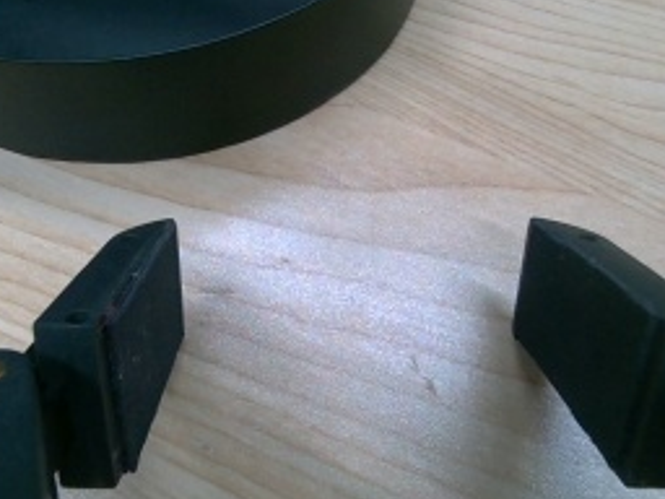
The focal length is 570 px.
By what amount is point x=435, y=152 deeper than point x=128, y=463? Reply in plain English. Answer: 0.059 metres behind.
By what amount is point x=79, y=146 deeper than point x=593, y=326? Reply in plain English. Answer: 0.041 metres behind.
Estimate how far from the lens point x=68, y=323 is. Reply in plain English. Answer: Point x=68, y=323 sits about 0.059 metres away.
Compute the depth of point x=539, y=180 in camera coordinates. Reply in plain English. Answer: Maybe 0.123 metres.
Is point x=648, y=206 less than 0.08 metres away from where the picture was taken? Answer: no
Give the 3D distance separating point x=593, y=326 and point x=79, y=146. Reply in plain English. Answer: Close to 0.101 metres.
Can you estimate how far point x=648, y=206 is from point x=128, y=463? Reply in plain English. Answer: My estimate is 0.111 metres.
